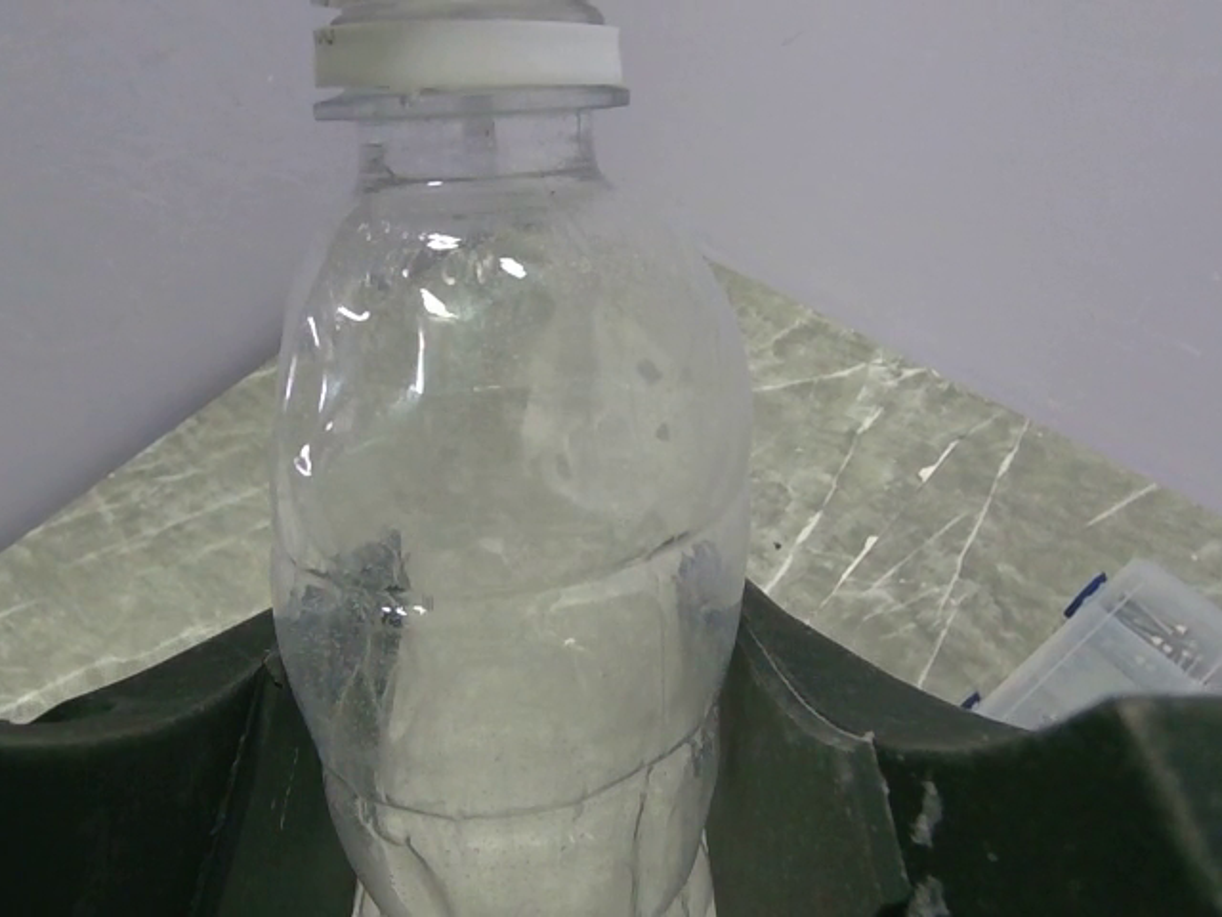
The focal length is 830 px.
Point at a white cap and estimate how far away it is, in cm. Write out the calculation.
Pixel: (403, 56)
Opposite edges: (316, 55), (619, 55)
Apparent span = 619 - 316 = 303 px
Real span: about 2.9 cm
Depth = focal length * real span / apparent span = 830 * 2.9 / 303 = 7.9 cm
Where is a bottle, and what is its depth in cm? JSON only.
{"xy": [508, 467], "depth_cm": 7.7}
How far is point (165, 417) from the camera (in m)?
0.732
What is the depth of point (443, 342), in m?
0.076
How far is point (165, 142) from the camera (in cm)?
61.5
